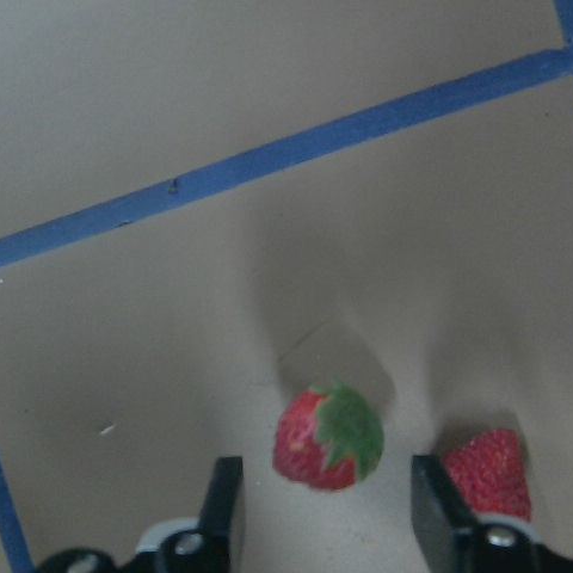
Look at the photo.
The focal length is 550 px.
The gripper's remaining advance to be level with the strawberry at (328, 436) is 7 millimeters.
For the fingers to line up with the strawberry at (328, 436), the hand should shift 1 millimeter right.
